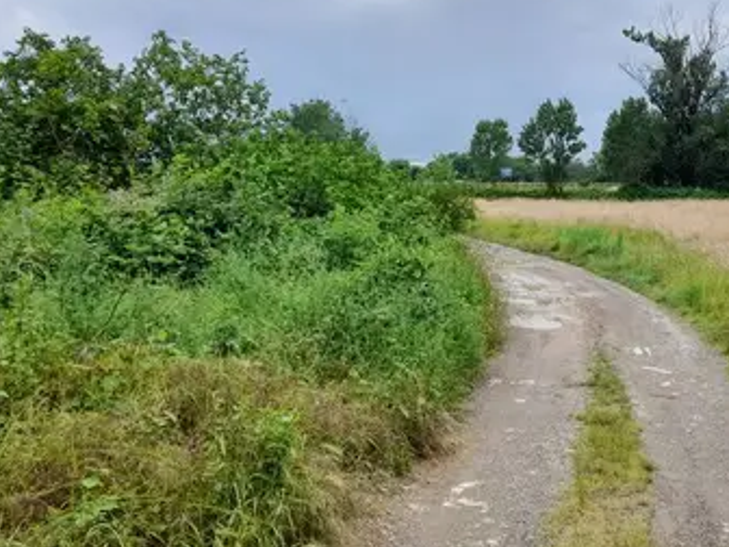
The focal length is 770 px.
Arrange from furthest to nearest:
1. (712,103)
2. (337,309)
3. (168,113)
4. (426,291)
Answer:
(712,103), (168,113), (426,291), (337,309)

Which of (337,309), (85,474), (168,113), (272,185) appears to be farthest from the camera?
(168,113)

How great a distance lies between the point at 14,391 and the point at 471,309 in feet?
19.9

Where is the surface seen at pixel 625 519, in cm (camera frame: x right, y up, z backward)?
(174, -163, -500)

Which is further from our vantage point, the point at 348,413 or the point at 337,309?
the point at 337,309

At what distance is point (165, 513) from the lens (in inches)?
159

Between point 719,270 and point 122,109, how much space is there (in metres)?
11.2

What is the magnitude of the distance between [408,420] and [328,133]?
13.8 m

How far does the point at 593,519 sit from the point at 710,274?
10.00 metres

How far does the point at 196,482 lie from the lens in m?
4.20

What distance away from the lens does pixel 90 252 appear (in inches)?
317

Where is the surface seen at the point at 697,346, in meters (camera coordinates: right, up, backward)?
(4.63, -1.02, -10.29)

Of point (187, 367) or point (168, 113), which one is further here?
point (168, 113)

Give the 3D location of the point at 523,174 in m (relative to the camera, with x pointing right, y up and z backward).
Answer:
(15.92, 9.84, -75.21)

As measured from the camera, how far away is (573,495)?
5431 mm

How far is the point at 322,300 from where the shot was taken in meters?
7.25

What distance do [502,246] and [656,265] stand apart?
7.66m

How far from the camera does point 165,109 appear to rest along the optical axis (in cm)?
1446

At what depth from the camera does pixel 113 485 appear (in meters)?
4.13

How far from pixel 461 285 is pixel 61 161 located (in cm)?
700

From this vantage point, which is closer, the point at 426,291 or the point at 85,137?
the point at 426,291

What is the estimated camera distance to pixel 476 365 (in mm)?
8962

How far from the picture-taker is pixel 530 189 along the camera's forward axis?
59.8m
